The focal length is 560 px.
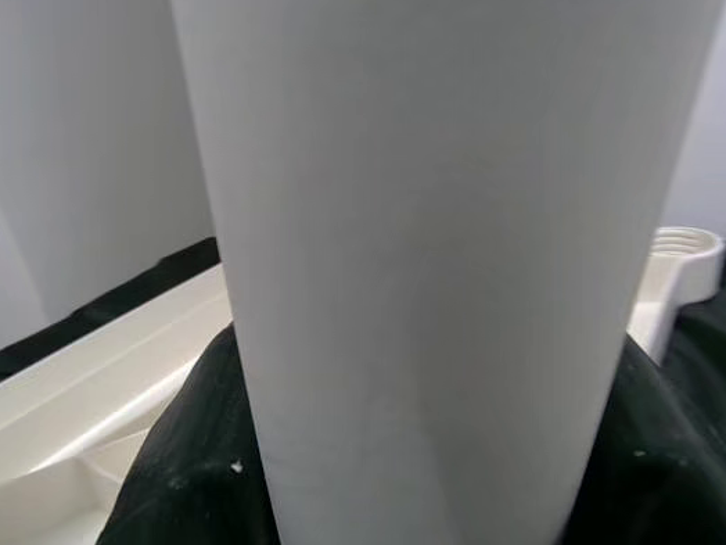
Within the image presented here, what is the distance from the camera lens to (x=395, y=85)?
0.153 ft

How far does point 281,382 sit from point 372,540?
2.0 centimetres

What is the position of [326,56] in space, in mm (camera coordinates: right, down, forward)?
(-3, -18, 46)

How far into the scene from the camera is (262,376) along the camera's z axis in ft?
0.183

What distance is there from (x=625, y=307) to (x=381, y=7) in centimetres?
3.9

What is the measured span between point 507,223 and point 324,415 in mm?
25

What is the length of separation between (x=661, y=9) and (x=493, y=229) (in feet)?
0.074

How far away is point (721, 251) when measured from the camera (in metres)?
0.481

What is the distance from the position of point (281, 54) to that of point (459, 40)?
1.5 centimetres

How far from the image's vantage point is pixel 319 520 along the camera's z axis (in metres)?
0.059

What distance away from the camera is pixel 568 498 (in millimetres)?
60

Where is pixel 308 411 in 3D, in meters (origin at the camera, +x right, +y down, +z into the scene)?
(-0.005, 0.013, 0.054)

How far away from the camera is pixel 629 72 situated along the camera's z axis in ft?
0.159

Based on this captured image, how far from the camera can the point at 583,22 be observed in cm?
4.5

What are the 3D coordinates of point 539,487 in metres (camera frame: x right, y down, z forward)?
(0.018, 0.021, 0.056)

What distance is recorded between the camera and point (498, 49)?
45 millimetres

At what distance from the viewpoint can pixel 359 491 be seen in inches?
2.20
